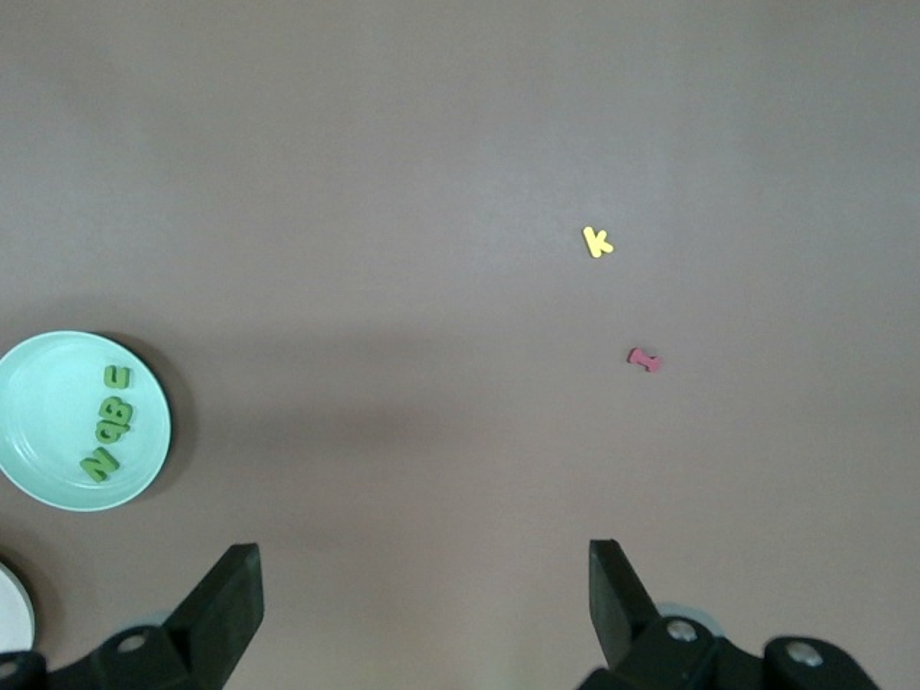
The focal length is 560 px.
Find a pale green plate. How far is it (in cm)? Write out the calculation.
Location: (55, 388)
Edge pixels: (85, 332), (85, 511)
Apparent size = 511 - 332 = 179 px
True size ~ 19.6 cm
Depth = focal length * true size / apparent size = 560 * 19.6 / 179 = 61.3 cm
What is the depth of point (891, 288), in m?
0.595
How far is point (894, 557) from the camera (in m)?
0.642
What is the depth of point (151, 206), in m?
0.579
